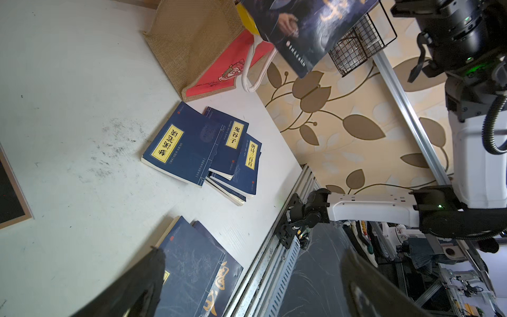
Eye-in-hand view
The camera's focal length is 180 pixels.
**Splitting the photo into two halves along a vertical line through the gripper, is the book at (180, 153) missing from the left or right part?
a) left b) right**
b)

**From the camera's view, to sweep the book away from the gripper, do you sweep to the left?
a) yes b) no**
a)

